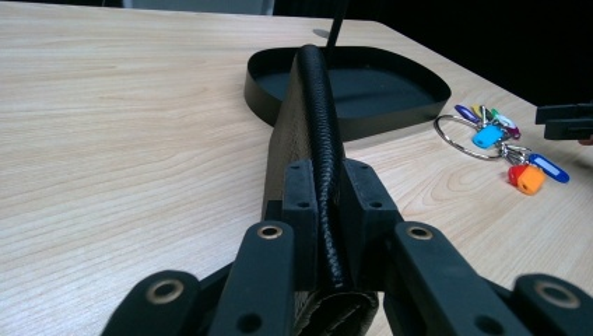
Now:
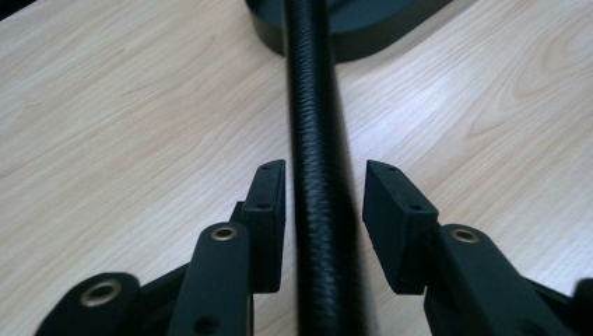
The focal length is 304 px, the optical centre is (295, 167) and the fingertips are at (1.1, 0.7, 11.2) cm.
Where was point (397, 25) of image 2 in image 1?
[358, 128]
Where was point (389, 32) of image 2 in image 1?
[351, 131]
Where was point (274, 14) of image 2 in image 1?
[270, 89]
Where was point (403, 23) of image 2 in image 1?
[361, 128]
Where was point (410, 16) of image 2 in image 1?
[367, 125]
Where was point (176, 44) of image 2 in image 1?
[170, 81]
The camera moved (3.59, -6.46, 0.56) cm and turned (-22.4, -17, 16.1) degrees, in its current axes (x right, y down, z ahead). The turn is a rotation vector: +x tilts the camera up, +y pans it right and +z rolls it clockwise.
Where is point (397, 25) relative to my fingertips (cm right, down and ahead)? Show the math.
In image 1: (358, 128)
Lens distortion: small
Without the rotation = (358, 128) rotated by (22.4, 17, -16.1) degrees = (443, -57)
Disparity in y = -57 - 25 = -82 px
Pixels from centre = -57 - 167 = -224 px
Depth = (focal length * move down - pixels from centre * move ahead) / disparity = (304 * (-6.46) - (-224) * 0.56) / (-82) = (-1963.84 - (-125.44)) / (-82) = -1838.4 / (-82) = 22.4 cm
Right of the camera = (x - centre x) * depth / focal length = (397 - 295) * 22.4 / 304 = 7.5 cm
Down from the camera = (y - centre y) * depth / focal length = (25 - 167) * 22.4 / 304 = -10.5 cm
From the fingertips = (right, down, depth) - fingertips = (7.5, -10.5, 22.4) - (1.1, 0.7, 11.2) = (6.4, -11.2, 11.2) cm
Is that point where the fingertips would close? no
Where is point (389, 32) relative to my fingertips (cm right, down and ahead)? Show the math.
In image 1: (351, 131)
Lens distortion: small
Without the rotation = (351, 131) rotated by (22.4, 17, -16.1) degrees = (434, -49)
Disparity in y = -49 - 32 = -81 px
Pixels from centre = -49 - 167 = -216 px
Depth = (focal length * move down - pixels from centre * move ahead) / disparity = (304 * (-6.46) - (-216) * 0.56) / (-81) = (-1963.84 - (-120.96)) / (-81) = -1842.88 / (-81) = 22.8 cm
Right of the camera = (x - centre x) * depth / focal length = (389 - 295) * 22.8 / 304 = 7.1 cm
Down from the camera = (y - centre y) * depth / focal length = (32 - 167) * 22.8 / 304 = -10.1 cm
From the fingertips = (right, down, depth) - fingertips = (7.1, -10.1, 22.8) - (1.1, 0.7, 11.2) = (6.0, -10.8, 11.6) cm
Is that point where the fingertips would close? no
